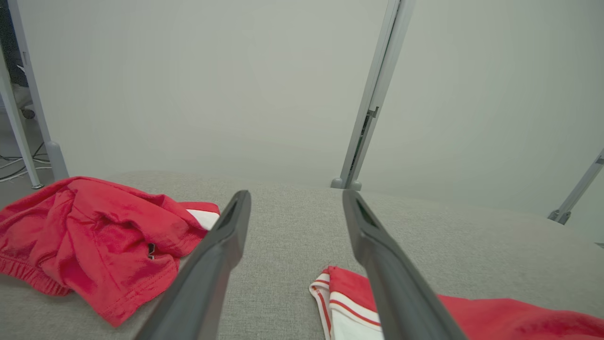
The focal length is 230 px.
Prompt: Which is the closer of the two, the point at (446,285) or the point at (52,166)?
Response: point at (446,285)

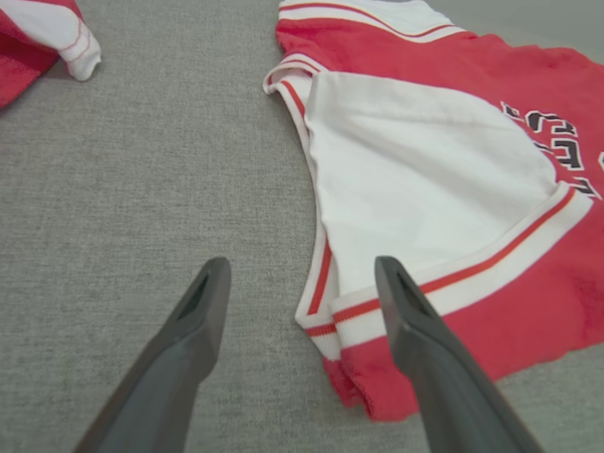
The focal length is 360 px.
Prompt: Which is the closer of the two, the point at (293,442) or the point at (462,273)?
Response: point at (293,442)

